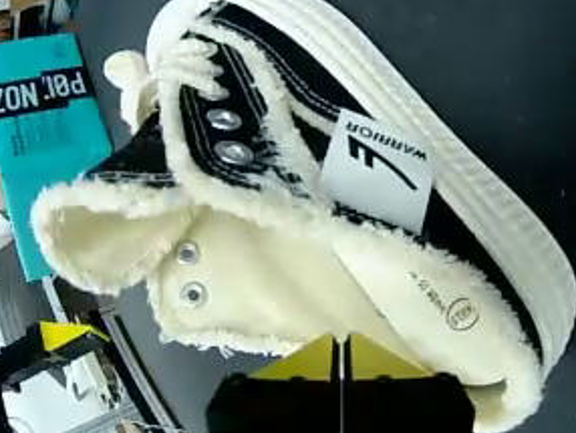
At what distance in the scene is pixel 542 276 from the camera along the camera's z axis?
0.120 metres

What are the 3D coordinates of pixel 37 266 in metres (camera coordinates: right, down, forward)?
(-0.423, 0.094, 0.621)

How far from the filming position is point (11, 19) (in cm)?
231.1

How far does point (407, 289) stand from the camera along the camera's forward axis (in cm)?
16.3

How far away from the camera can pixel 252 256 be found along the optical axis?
0.175 metres

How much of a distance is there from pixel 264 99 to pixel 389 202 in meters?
0.056

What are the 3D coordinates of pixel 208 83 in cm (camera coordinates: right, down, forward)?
(-2.9, -4.6, 14.3)

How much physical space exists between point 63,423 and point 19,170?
2.795 m

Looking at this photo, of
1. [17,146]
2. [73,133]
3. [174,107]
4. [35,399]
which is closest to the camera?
[174,107]

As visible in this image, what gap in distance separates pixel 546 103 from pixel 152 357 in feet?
2.177

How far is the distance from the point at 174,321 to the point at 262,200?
8.3 cm

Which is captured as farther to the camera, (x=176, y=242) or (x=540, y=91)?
(x=176, y=242)

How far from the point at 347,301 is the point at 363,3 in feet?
0.426

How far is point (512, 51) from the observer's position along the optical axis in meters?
0.126

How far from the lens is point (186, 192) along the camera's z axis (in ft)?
0.352

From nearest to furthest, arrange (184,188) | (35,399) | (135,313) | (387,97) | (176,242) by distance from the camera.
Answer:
1. (184,188)
2. (387,97)
3. (176,242)
4. (135,313)
5. (35,399)

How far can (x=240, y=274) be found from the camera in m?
0.172

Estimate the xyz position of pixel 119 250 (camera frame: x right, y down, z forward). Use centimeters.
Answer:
(-6.4, 1.4, 15.3)

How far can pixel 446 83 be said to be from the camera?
151 mm

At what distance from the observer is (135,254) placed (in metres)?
0.157

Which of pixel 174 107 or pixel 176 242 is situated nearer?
pixel 174 107

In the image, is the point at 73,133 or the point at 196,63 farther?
the point at 73,133

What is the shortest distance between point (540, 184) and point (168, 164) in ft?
0.413
